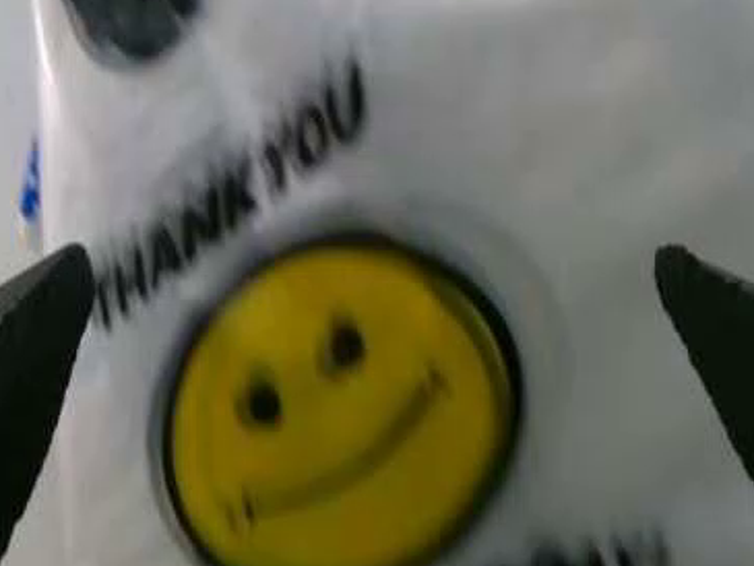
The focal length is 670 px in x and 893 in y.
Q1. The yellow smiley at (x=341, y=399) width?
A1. 14.5 centimeters

